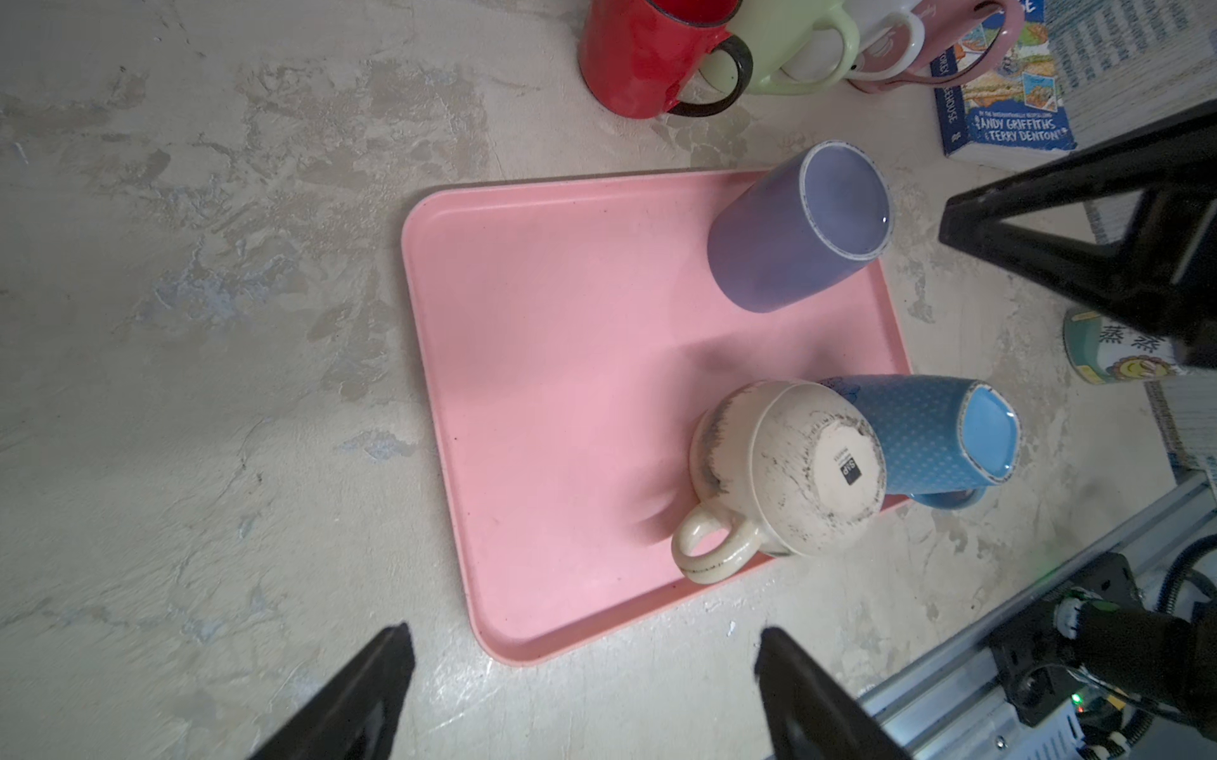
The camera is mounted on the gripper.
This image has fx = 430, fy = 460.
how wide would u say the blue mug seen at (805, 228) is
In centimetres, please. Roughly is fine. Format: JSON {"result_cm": 8}
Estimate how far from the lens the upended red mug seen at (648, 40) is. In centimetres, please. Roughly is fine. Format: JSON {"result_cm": 26}
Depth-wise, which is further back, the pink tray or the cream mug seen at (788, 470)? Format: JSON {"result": "pink tray"}
